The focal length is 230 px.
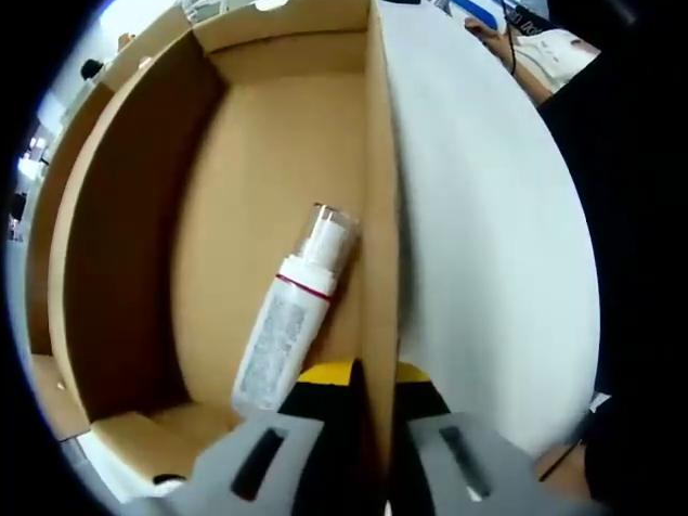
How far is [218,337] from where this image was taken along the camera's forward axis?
0.12m

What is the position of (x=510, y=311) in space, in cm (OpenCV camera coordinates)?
(11.9, 3.9, 12.9)

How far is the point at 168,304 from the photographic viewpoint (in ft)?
0.42

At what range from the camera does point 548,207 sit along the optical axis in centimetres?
14.4

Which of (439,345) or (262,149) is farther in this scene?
(262,149)

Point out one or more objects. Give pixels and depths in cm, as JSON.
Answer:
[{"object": "white table", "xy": [484, 235], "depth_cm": 13.9}, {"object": "white bottle", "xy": [289, 322], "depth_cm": 9.9}, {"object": "open brown shoe box", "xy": [268, 159], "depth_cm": 14.8}]

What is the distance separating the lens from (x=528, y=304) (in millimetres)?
129

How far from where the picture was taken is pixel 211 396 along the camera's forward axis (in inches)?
4.65

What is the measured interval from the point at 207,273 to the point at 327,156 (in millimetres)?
114

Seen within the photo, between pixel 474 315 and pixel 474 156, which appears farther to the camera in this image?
pixel 474 156

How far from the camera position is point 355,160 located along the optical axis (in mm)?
146

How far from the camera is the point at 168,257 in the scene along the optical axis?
0.444 feet

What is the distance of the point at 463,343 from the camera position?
0.414 ft

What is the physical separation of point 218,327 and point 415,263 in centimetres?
13.2

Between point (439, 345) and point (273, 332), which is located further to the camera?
point (439, 345)

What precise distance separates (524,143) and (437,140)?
113 millimetres

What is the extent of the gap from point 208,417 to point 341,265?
0.432ft

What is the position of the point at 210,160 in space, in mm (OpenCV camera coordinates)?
(-109, -77, 150)
